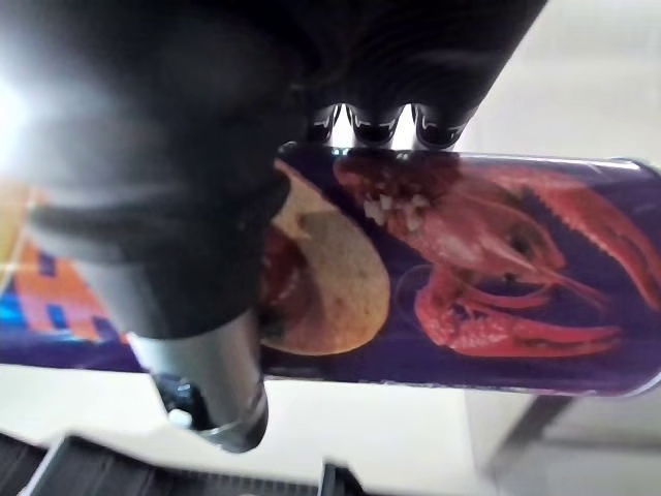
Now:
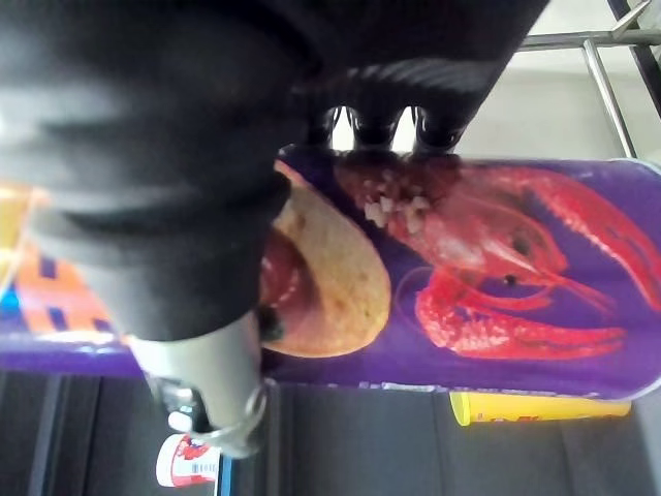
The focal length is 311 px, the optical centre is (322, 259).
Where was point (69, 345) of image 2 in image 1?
moved
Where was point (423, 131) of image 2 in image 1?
on the gripper
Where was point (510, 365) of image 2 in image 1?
moved
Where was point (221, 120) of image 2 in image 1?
on the gripper
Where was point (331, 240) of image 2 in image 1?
moved
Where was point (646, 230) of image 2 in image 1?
moved
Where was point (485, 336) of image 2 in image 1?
moved
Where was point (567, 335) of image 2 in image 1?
moved
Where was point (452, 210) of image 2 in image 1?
moved
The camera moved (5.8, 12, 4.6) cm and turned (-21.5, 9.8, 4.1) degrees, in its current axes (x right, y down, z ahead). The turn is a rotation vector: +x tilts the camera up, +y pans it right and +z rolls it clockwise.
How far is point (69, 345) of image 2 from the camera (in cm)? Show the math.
Same point in image 1: it moved, so can't triangulate
Estimated depth: about 8.2 cm
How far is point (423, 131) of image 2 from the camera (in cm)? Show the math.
Same point in image 1: it moves with the camera, so can't triangulate
Estimated depth: about 11.0 cm
